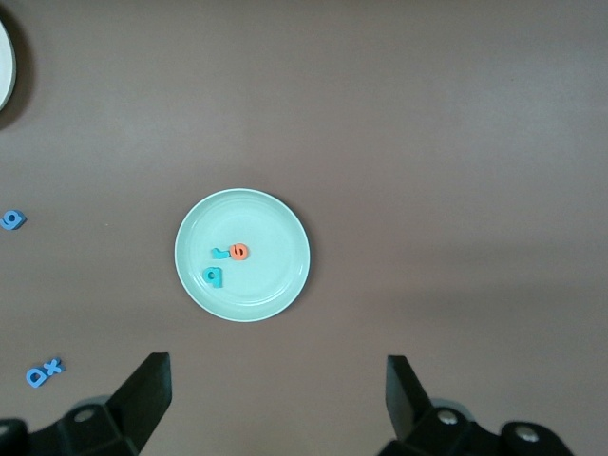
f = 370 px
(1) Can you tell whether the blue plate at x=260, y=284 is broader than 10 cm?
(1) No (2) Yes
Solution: (2) Yes
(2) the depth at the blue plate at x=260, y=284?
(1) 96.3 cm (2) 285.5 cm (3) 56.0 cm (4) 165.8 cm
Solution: (3) 56.0 cm
